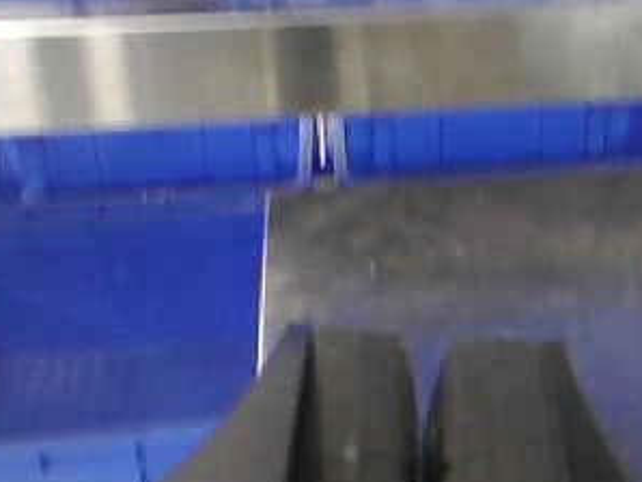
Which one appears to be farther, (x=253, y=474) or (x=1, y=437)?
(x=1, y=437)

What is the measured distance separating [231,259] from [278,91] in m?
0.642

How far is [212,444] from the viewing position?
9.6 centimetres

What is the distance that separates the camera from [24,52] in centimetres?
57.2

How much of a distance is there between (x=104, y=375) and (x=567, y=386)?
1.173m

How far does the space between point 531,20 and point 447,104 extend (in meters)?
0.067

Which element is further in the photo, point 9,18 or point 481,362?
point 9,18

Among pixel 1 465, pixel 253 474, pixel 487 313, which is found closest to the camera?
pixel 253 474

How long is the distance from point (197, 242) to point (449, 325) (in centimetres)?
73.5

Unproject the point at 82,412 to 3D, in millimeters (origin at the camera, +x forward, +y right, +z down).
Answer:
(1191, -256, 185)

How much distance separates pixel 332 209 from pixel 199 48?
114mm

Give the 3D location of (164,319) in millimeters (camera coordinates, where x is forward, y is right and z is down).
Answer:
(1257, -180, 90)

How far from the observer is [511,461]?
92mm

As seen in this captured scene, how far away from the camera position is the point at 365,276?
535 millimetres

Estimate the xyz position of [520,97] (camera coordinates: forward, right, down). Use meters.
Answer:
(0.589, 0.112, -0.081)

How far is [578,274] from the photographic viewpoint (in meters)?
0.521

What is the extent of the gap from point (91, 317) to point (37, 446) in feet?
1.364

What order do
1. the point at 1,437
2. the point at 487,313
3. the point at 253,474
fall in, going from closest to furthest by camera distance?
the point at 253,474 < the point at 487,313 < the point at 1,437

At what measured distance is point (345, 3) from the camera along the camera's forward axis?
1.902ft

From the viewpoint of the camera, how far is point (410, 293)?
521mm

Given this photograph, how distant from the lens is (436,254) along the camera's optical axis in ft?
1.791

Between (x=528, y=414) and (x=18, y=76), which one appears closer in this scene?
(x=528, y=414)

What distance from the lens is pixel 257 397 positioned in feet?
0.341
